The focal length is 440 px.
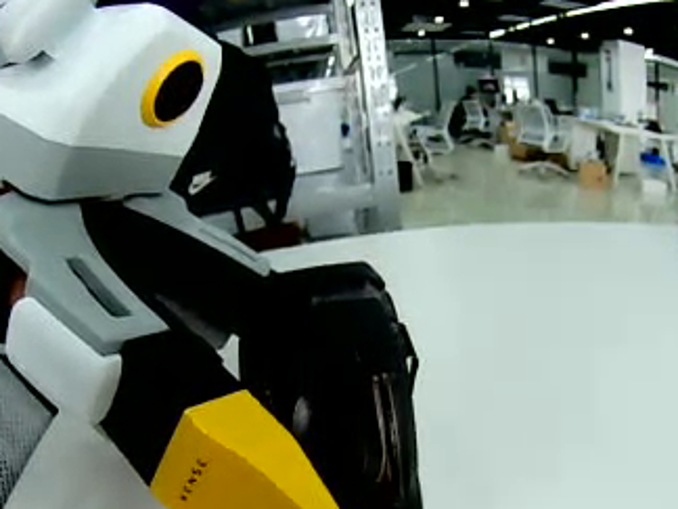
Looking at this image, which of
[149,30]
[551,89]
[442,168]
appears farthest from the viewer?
[551,89]

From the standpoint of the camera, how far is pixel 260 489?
82 millimetres

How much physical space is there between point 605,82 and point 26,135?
5.76m

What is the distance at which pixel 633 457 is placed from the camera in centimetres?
14.5

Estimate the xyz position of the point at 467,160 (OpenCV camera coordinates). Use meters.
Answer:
(1.275, -1.014, 4.367)

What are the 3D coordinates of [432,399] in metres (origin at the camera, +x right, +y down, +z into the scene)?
(0.045, 0.069, 0.203)

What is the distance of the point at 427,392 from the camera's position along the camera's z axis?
0.686ft

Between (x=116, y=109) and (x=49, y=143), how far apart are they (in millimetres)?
20

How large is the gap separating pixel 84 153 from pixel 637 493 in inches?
8.78

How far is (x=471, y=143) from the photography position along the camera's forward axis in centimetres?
487.6

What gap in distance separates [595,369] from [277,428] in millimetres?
189

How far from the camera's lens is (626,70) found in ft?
13.32

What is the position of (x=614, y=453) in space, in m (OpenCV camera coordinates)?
(0.119, 0.078, 0.149)

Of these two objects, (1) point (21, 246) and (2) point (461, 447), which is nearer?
(1) point (21, 246)

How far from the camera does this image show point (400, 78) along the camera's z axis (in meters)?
5.21

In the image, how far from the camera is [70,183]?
0.11 meters

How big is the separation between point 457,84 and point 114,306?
5.69 metres

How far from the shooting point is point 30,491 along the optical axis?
0.17 m

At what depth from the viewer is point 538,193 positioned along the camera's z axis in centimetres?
339.1

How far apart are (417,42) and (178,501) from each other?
588.6 cm

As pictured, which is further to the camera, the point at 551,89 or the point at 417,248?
the point at 551,89

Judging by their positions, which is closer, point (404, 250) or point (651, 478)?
point (651, 478)

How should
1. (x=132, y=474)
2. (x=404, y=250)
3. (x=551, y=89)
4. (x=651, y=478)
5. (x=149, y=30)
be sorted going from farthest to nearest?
1. (x=551, y=89)
2. (x=404, y=250)
3. (x=132, y=474)
4. (x=651, y=478)
5. (x=149, y=30)
